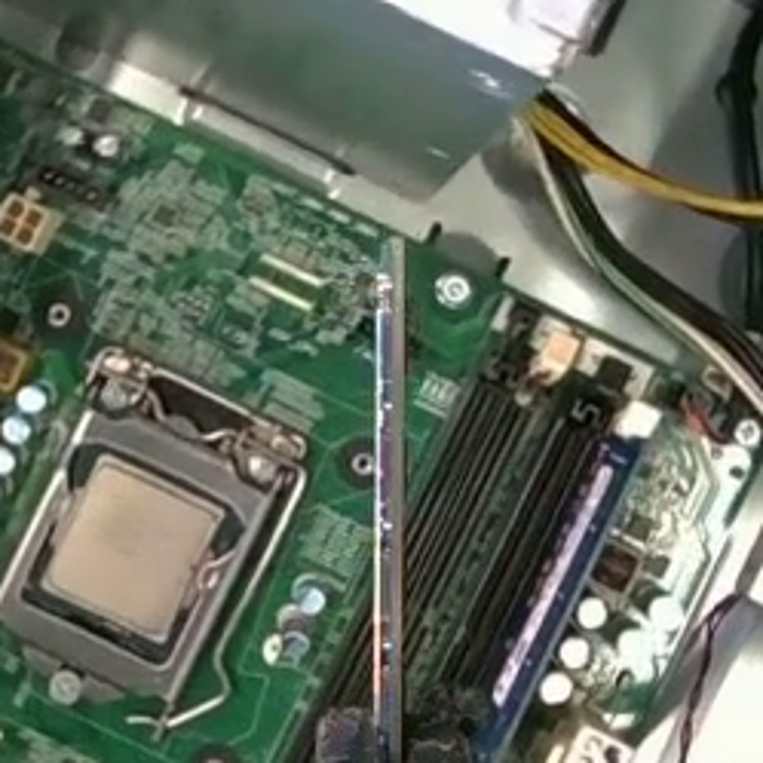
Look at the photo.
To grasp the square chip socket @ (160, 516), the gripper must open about 5.0 cm.
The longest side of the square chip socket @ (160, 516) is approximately 6.9 cm.
